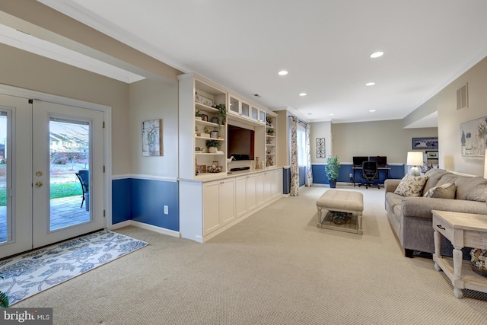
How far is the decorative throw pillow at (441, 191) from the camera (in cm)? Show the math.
Edges: (423, 194), (455, 196)
Real size ≈ 37.6 cm
Size in pixels = √((455 − 423)² + (196 − 194)²) = 32 px
Focal length ≈ 210 px
Depth = focal length × real size / size in pixels = 210 × 37.6 / 32 = 246.8 cm
